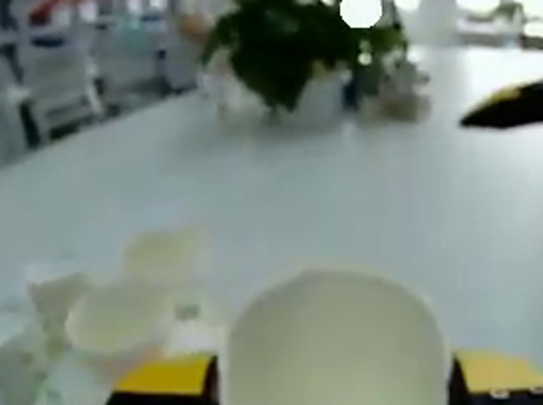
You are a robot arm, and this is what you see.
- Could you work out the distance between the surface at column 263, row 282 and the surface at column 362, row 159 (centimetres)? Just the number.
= 31.2
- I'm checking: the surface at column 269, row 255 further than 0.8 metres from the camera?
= No
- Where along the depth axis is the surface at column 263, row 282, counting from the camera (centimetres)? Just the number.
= 39.8
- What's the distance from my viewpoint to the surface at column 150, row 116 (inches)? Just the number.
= 44.0
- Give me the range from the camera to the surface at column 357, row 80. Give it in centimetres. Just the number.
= 82.7
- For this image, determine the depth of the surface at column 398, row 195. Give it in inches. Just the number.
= 20.2
